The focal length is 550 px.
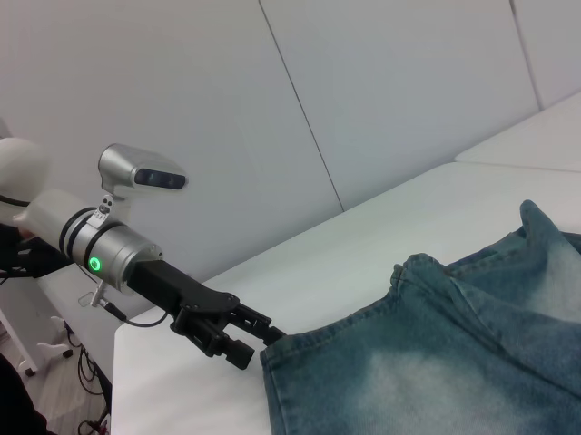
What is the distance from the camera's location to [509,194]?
0.68 m

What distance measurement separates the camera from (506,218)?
0.61 meters

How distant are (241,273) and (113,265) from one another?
321mm

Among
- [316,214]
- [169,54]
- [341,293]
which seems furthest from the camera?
[316,214]

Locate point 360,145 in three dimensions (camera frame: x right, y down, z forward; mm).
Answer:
(106, -120, 898)

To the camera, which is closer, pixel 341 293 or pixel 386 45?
pixel 341 293

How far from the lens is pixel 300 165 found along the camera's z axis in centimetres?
87.9

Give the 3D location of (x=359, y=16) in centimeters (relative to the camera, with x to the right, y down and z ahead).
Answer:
(9.8, -31.2, 85.1)

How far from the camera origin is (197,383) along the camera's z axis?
549 millimetres

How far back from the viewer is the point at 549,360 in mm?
334

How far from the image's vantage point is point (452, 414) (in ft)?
1.17

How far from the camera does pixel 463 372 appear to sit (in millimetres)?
387

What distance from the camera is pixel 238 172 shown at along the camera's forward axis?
0.85m

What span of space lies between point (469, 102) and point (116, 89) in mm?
564

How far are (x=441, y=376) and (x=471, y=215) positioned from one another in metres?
0.31

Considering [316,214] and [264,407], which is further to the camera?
[316,214]

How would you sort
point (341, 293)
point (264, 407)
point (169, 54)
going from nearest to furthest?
point (264, 407)
point (341, 293)
point (169, 54)

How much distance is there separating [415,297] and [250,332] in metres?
0.15

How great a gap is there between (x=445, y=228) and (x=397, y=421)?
1.082 ft

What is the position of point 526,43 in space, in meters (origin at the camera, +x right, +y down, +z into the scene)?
(0.386, -0.295, 0.929)

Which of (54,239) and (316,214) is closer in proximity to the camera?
(54,239)

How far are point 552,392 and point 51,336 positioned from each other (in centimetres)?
302.3

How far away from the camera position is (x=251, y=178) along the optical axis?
863 millimetres
